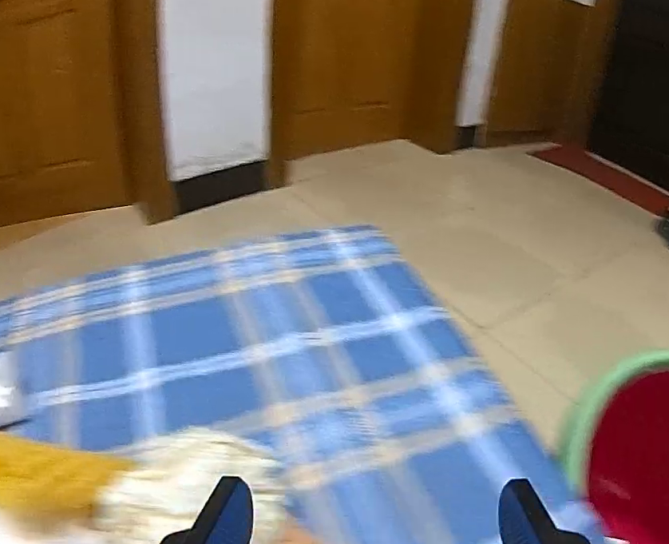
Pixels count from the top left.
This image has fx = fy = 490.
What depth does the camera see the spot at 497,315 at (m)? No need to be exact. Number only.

1.22

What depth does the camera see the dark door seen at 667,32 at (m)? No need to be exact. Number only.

1.97

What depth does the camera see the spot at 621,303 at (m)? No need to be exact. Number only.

1.30

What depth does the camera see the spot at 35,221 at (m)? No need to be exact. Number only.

1.63

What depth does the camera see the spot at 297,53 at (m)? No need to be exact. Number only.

1.81

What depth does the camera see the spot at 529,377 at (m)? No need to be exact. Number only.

1.03

